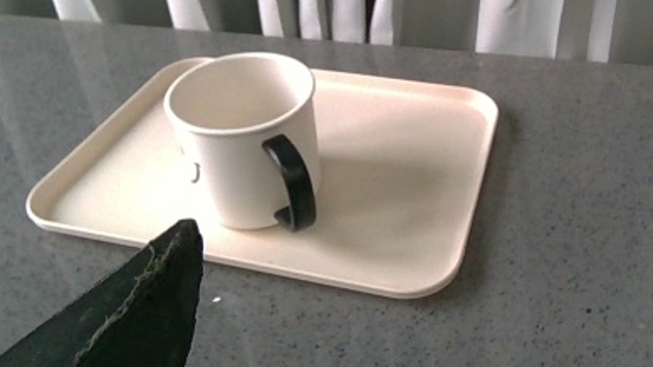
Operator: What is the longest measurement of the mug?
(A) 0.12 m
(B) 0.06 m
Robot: A
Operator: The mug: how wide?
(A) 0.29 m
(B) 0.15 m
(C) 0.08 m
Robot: C
